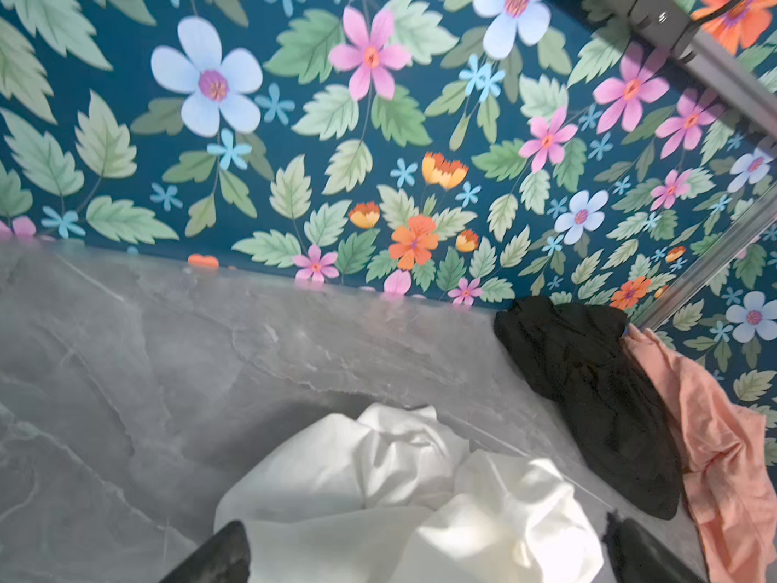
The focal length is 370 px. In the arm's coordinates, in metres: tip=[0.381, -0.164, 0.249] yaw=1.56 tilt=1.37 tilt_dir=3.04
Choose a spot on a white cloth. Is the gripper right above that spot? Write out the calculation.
White cloth: at (424, 548)
Spot straight below the gripper: below the picture
Offset right in the picture ≈ 0.046 m
Offset up in the picture ≈ 0.049 m
Picture right, in the arm's axes = (cos(yaw), sin(yaw)) = (cos(1.56), sin(1.56)) = (0.011, 1.000)
Picture up, in the arm's axes = (-sin(yaw), cos(yaw)) = (-1.000, 0.011)
Move = offset right * picture right + offset up * picture up = 0.046 * (0.011, 1.000) + 0.049 * (-1.000, 0.011) = (-0.048, 0.047) m
Goal = tip + move = (0.381, -0.164) + (-0.048, 0.047) = (0.333, -0.117) m
Length of the move = sqrt((-0.048)^2 + 0.047^2) = 0.067 m
Lined up (within 0.02 m)? 0.067 >= 0.02, so no
